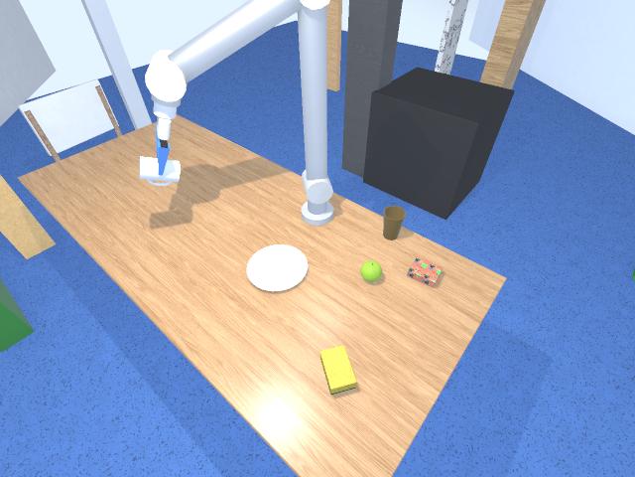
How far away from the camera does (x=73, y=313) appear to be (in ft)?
5.99

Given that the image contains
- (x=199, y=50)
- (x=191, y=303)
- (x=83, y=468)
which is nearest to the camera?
(x=199, y=50)

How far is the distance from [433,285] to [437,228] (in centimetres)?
125.7

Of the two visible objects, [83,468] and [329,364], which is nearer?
[329,364]

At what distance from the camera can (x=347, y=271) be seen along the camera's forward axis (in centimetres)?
115.7

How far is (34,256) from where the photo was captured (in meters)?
2.12

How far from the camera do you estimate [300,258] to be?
3.889ft

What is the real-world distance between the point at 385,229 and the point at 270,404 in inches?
27.33

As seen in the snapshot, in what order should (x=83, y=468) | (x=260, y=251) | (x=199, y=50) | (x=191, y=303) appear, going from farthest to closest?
(x=83, y=468), (x=260, y=251), (x=191, y=303), (x=199, y=50)

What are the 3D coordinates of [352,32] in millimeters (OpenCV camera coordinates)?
(213, -1248, 2056)

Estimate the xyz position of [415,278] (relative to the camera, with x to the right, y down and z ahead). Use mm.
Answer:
(323, 133, 1123)

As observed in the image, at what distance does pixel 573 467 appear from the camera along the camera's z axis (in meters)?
1.30

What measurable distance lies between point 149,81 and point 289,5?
0.40 metres

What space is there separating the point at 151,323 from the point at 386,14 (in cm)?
209.3

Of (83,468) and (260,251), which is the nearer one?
(260,251)

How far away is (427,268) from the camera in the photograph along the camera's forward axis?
1122 mm

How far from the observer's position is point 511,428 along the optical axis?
1402 mm

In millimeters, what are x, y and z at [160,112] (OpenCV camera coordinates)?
(-441, -352, 952)

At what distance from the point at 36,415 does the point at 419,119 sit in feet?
7.91

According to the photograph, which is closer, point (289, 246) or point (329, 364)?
point (329, 364)

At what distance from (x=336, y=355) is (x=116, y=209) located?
1108mm

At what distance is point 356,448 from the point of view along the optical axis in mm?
784

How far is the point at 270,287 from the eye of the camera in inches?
43.23
